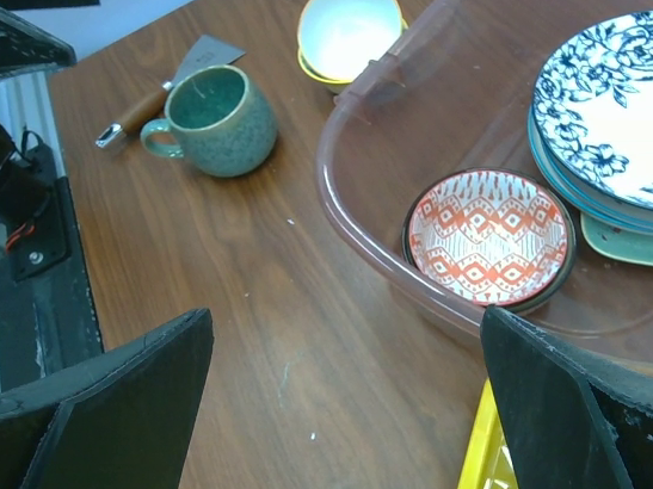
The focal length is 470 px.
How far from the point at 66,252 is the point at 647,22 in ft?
2.057

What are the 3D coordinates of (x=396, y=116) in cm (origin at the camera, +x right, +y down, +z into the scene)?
(5.7, -10.2, 37.7)

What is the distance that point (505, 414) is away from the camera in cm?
12.3

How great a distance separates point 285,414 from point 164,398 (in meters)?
0.308

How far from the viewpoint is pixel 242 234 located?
501 millimetres

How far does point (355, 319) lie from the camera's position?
424 mm

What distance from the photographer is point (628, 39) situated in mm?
402

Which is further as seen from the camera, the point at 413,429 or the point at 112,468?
the point at 413,429

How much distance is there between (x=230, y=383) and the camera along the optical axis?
426 millimetres

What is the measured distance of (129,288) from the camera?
0.507 metres

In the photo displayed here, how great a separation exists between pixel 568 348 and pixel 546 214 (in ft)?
0.948

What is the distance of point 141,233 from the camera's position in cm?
53.8

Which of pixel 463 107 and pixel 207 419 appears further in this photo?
pixel 463 107

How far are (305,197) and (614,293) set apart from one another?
30.5 centimetres

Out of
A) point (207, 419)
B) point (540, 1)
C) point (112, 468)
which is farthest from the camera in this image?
point (540, 1)

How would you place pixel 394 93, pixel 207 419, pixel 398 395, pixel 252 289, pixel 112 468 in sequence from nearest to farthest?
pixel 112 468
pixel 394 93
pixel 398 395
pixel 207 419
pixel 252 289

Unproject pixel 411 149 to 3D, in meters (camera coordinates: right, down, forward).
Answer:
(0.090, -0.100, 0.496)

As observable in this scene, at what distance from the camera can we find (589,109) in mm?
381

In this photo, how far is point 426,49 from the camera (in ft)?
1.178

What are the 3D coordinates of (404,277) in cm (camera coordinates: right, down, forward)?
(4.3, 1.8, 26.0)

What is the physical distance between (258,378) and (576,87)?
37.7 centimetres

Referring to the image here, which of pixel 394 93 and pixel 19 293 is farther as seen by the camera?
pixel 19 293

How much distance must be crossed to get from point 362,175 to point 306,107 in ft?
0.776
